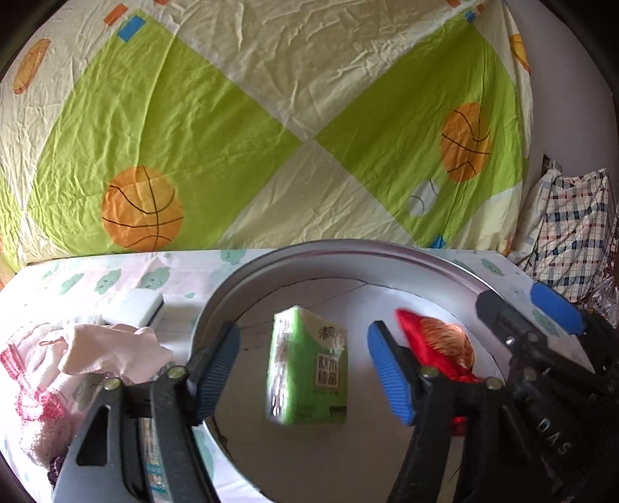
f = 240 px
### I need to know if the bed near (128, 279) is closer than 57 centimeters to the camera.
yes

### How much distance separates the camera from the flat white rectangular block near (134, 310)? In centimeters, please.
19.3 centimeters

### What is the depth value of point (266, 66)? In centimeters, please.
21.4 centimeters

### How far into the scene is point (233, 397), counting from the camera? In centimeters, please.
15.0 centimeters

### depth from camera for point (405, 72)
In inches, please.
9.4 inches

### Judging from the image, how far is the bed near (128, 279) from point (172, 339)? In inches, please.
6.4 inches

